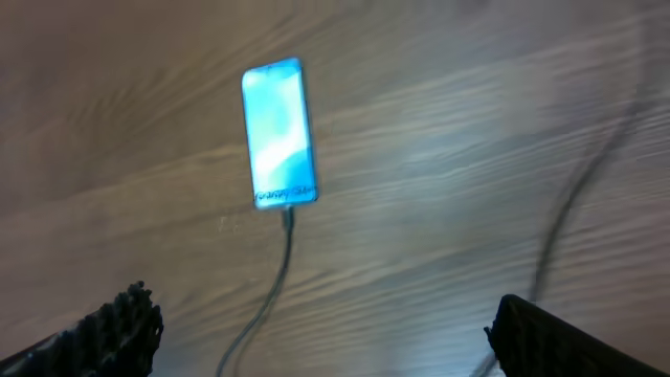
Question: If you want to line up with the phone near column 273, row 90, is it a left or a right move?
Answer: The phone near column 273, row 90? left.

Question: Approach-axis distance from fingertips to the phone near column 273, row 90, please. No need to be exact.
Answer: Approximately 0.32 metres.

